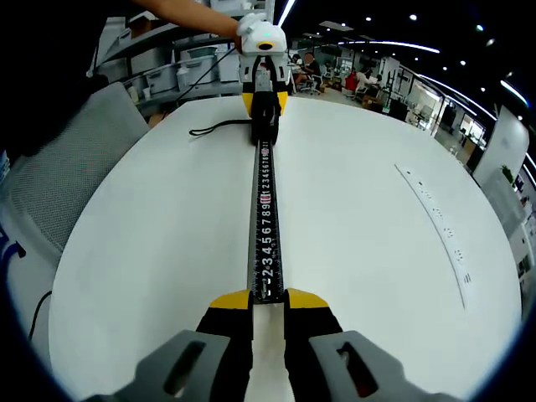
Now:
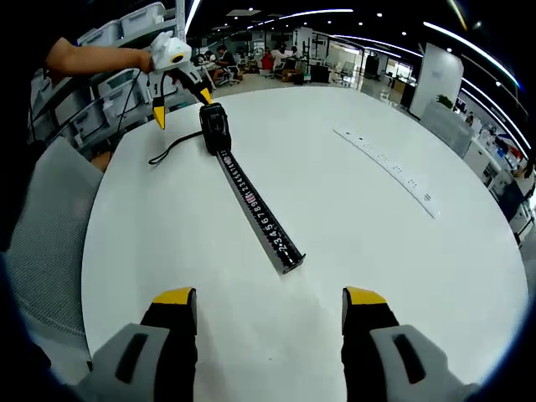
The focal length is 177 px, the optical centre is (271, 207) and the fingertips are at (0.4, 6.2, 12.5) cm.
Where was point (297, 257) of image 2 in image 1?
[278, 293]
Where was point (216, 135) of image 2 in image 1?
[262, 122]
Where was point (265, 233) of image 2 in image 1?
[258, 245]
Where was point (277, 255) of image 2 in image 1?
[256, 278]
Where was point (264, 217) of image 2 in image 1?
[268, 226]
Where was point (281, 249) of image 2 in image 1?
[266, 273]
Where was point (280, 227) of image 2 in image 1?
[279, 246]
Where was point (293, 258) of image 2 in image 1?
[273, 291]
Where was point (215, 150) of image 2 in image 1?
[257, 138]
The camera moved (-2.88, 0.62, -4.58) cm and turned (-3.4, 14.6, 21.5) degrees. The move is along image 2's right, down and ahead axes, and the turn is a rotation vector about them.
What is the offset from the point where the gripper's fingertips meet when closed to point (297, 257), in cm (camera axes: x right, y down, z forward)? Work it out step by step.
Match in image 1: (278, 293)
Lens distortion: small
Without the rotation = (278, 293) rotated by (3.4, -14.6, -21.5) degrees = (263, 281)
Shift in x = 263 - 297 = -34 px
Pixels from centre = 263 - 271 = -8 px
Depth = (focal length * move right - pixels from centre * move ahead) / shift = (177 * (-2.88) - (-8) * (-4.58)) / (-34) = (-509.76 - 36.64) / (-34) = -546.4 / (-34) = 16.1 cm
Right of the camera ≈ 2.5 cm
Down from the camera ≈ 4.7 cm
From the fingertips = (right, down, depth) - fingertips = (2.5, 4.7, 16.1) - (0.4, 6.2, 12.5) = (2.1, -1.5, 3.6) cm
Between the fingers? no
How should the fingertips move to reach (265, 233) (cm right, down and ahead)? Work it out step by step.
Match in image 1: (258, 245)
Lens distortion: small
Without the rotation = (258, 245) rotated by (3.4, -14.6, -21.5) degrees = (226, 246)
Shift in x = 226 - 265 = -39 px
Pixels from centre = 226 - 271 = -45 px
Depth = (focal length * move right - pixels from centre * move ahead) / shift = (177 * (-2.88) - (-45) * (-4.58)) / (-39) = (-509.76 - 206.1) / (-39) = -715.86 / (-39) = 18.4 cm
Right of the camera = (x - centre x) * depth / focal length = (265 - 271) * 18.4 / 177 = -0.6 cm
Down from the camera = (y - centre y) * depth / focal length = (233 - 207) * 18.4 / 177 = 2.7 cm
From the fingertips = (right, down, depth) - fingertips = (-0.6, 2.7, 18.4) - (0.4, 6.2, 12.5) = (-1.0, -3.5, 5.9) cm
Between the fingers? no
